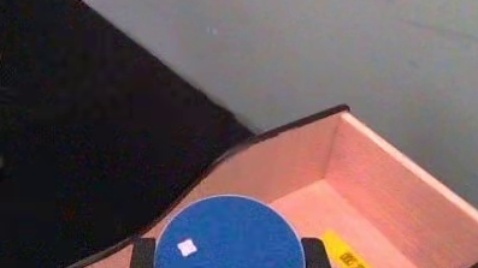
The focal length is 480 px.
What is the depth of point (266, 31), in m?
0.414
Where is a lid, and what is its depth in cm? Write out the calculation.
Position in the image: (230, 263)
Opposite edges: (154, 265), (305, 265)
Size in pixels = 305 - 154 = 151 px
Real size ≈ 4.6 cm
Depth = focal length · real size / size in pixels = 480 · 4.6 / 151 = 14.6 cm
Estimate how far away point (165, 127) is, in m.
0.476
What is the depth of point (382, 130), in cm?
35.0
